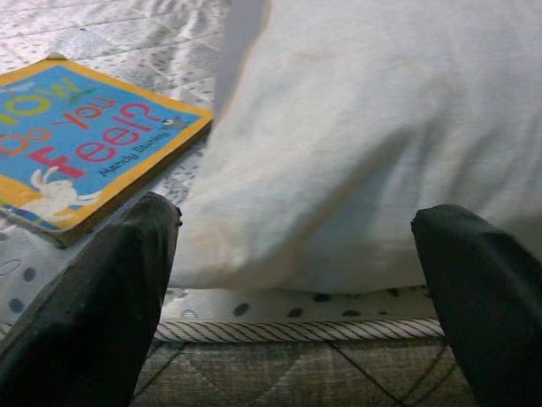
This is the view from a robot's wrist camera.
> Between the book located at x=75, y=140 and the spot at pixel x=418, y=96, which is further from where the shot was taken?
The book located at x=75, y=140.
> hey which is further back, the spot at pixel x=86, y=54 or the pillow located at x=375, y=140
The spot at pixel x=86, y=54.
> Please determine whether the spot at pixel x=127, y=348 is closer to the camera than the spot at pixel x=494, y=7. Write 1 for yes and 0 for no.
1
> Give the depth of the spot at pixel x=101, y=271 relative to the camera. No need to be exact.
62 mm.
